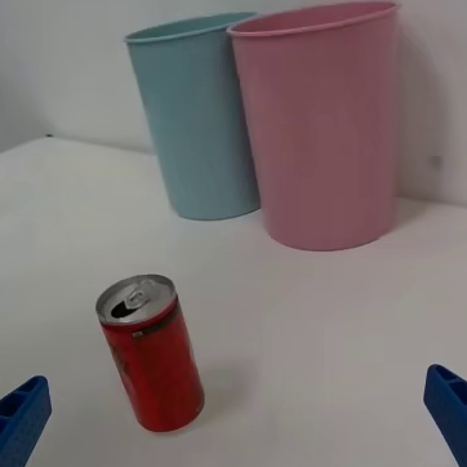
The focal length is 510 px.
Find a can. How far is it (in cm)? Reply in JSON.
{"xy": [152, 351], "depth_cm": 31.7}
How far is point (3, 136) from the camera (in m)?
1.303
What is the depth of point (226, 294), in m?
0.491
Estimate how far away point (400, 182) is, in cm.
60.6
